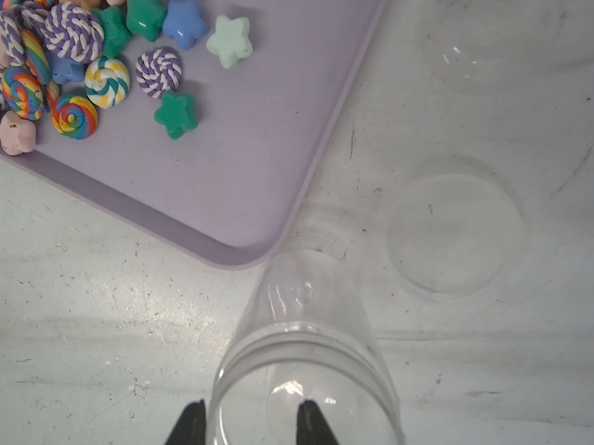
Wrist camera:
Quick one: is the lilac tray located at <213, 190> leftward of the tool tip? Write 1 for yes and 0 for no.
1
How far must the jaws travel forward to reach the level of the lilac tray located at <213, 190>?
Approximately 12.8cm.
